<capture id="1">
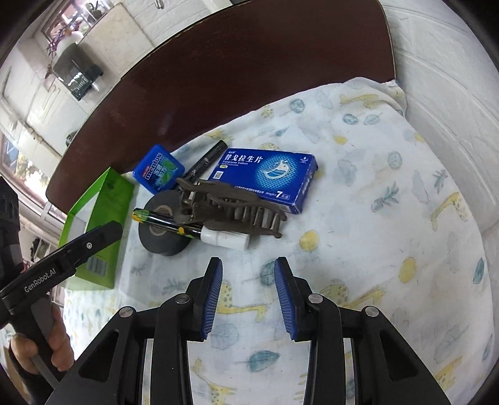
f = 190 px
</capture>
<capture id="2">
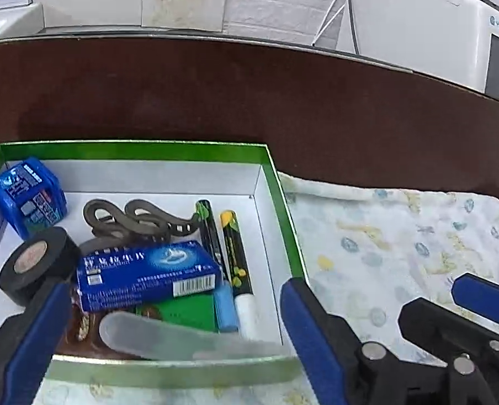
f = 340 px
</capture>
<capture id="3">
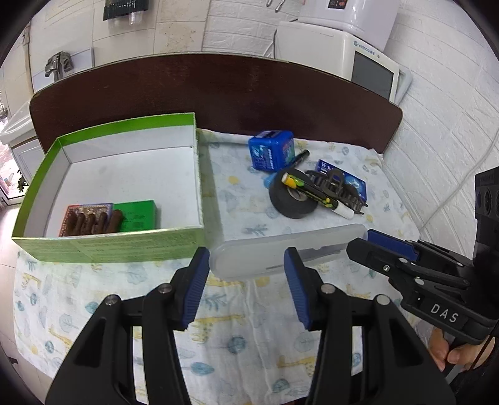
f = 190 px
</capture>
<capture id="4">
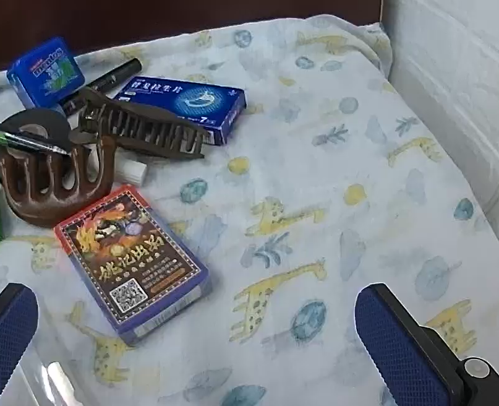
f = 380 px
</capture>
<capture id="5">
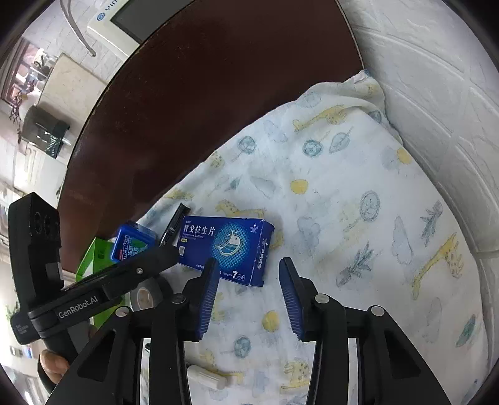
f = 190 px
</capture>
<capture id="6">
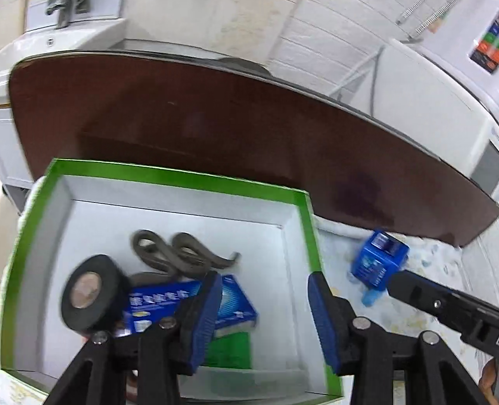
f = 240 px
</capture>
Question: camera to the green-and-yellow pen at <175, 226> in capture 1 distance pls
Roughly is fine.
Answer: 7 inches

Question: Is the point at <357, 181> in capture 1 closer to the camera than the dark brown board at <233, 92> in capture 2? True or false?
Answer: true

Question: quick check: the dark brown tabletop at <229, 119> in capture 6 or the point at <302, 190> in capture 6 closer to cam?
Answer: the dark brown tabletop at <229, 119> in capture 6

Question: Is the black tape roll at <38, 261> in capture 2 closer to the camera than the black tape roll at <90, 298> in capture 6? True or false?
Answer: false

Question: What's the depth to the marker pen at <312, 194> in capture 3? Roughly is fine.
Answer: 10 inches

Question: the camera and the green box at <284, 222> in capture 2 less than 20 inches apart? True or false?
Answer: true

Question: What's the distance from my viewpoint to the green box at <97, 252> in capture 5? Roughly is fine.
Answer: 11 inches

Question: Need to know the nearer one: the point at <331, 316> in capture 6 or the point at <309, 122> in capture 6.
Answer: the point at <331, 316> in capture 6

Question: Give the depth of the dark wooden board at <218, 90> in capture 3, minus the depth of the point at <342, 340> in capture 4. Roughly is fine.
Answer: 3 inches

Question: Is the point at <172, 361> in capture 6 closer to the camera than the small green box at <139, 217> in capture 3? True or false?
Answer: true

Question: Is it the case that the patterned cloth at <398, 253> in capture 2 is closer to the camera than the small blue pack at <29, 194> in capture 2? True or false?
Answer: false

